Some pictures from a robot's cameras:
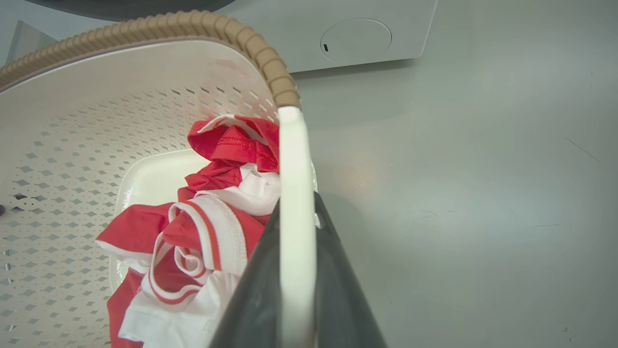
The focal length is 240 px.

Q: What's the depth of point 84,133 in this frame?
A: around 212 millimetres
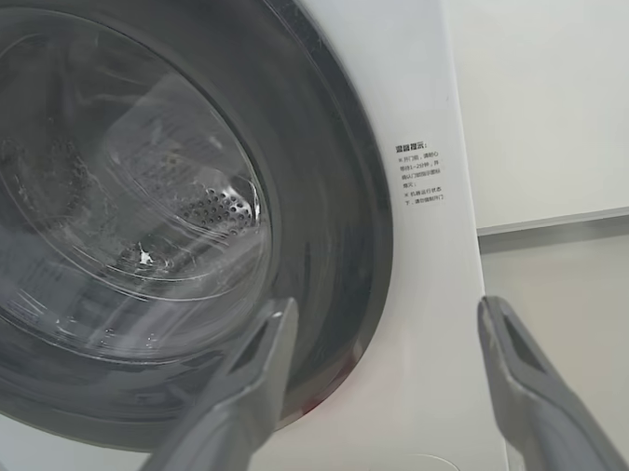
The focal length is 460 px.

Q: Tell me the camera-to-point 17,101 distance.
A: around 437 millimetres
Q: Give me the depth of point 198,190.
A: around 457 millimetres
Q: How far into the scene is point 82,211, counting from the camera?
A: around 493 millimetres
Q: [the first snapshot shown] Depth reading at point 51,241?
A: around 216 millimetres
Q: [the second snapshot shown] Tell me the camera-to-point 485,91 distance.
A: around 901 millimetres
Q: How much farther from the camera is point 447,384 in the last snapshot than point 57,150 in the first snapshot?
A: 220 millimetres
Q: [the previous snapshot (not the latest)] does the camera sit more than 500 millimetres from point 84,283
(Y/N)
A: N
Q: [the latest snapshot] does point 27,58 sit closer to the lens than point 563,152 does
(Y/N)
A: Y
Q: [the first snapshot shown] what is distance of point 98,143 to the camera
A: around 226 millimetres
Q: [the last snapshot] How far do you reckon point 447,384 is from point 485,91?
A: around 668 millimetres
